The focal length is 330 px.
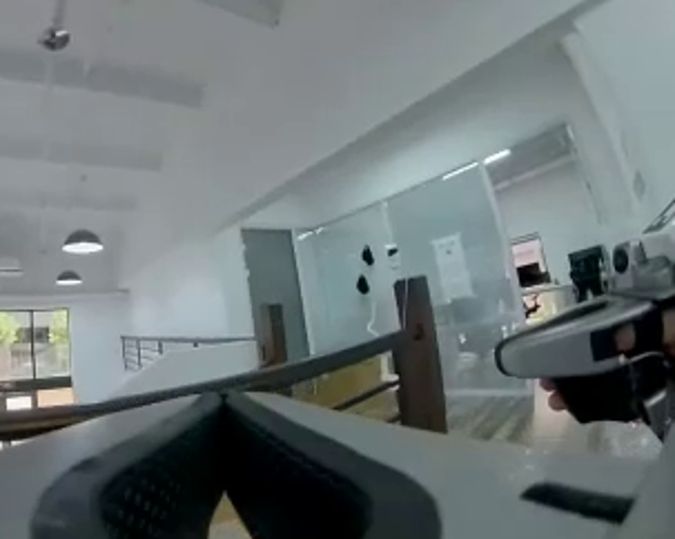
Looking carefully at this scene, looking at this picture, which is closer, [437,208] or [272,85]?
[272,85]

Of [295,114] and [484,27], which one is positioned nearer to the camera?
[484,27]

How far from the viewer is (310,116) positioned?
235.6cm

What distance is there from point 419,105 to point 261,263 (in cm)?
310.2

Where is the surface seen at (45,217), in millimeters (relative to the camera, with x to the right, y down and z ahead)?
(-5061, -853, 4394)

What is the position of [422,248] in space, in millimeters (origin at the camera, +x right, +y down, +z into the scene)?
(1013, -243, 4197)

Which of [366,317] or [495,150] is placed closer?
[495,150]

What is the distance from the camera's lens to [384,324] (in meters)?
4.543

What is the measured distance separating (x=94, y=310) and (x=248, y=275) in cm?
387.6

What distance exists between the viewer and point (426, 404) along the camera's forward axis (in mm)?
1923

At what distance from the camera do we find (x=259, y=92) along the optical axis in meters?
2.738

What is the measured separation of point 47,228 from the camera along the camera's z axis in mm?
4636

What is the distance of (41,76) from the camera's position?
2.062 m

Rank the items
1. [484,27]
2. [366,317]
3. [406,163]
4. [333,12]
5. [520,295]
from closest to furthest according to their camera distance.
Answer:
[484,27] → [333,12] → [520,295] → [406,163] → [366,317]

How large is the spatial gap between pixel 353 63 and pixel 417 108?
57.1cm

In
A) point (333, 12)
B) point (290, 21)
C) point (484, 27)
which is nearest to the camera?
point (484, 27)

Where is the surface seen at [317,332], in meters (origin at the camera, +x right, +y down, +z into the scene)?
(-0.268, 0.917, 4.942)

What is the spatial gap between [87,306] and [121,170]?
316.5 cm

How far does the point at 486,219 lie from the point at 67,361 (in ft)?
23.933

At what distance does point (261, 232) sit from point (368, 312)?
5.939 ft

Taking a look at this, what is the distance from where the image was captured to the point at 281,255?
4736 mm

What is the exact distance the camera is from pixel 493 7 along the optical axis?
4.702 feet

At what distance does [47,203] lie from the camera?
3988 mm
